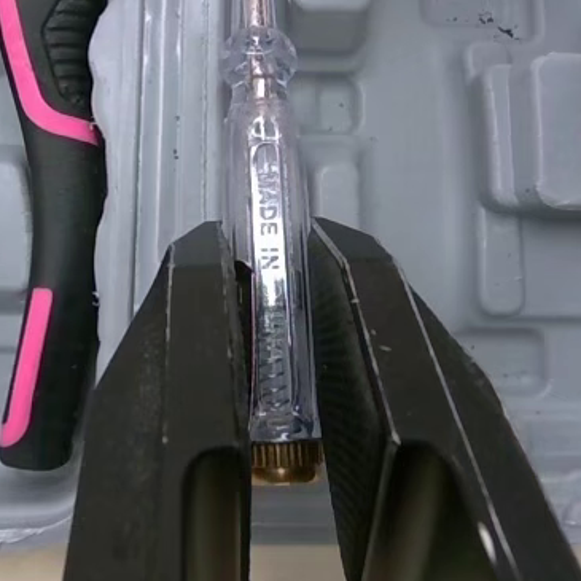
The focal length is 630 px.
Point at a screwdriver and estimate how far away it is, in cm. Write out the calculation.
Location: (265, 166)
Opposite edges: (226, 158), (298, 155)
Size in pixels = √((298 - 226)² + (158 - 155)²) = 72 px
Real size ≈ 1.2 cm
Distance from the camera = focal length · real size / size in pixels = 630 · 1.2 / 72 = 10.5 cm
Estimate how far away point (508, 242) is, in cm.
13.2
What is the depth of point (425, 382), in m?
0.062
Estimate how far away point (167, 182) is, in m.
0.116
